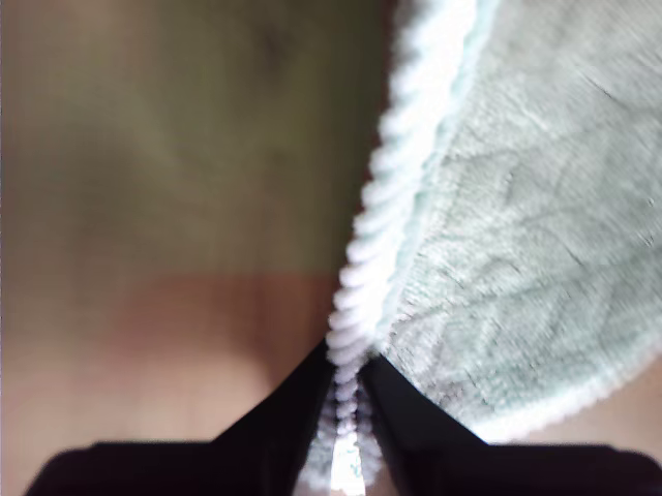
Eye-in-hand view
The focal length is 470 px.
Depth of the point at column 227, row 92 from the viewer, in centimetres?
Approximately 11.9 centimetres.
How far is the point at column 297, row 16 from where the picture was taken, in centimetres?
Approximately 12.2 centimetres.
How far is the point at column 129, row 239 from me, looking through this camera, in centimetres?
Approximately 11.5 centimetres.
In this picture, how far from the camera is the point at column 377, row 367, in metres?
Approximately 0.107 metres.
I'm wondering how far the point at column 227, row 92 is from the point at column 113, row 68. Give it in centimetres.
Approximately 2.6 centimetres.
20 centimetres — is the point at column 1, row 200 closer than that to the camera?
Yes.
